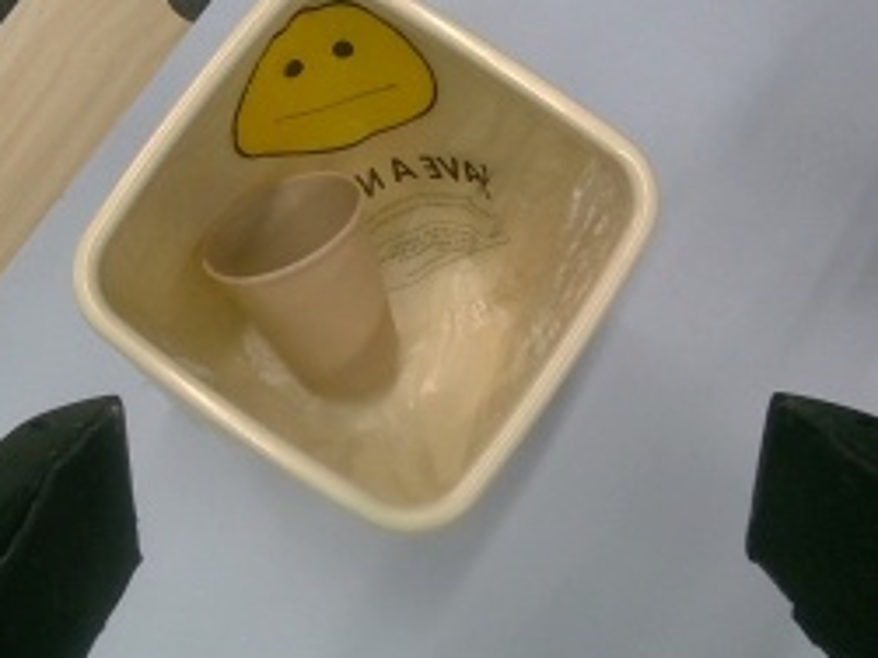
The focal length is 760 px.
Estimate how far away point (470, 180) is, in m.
0.342
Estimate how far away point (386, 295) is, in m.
0.381
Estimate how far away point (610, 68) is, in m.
0.410
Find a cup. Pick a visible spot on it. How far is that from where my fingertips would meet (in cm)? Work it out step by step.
Where the fingertips would meet: pixel (432, 435), depth: about 11.4 cm
Cup: pixel (327, 341), depth: about 35.3 cm
Ahead = object depth - fingertip depth = 35.3 - 11.4 = 23.9 cm
Right of the fingertips: about -2.8 cm
Down from the fingertips: about -2.8 cm
Total distance = sqrt(ahead^2 + right^2 + down^2) = sqrt(23.9^2 + (-2.8)^2 + (-2.8)^2) = 24.2 cm
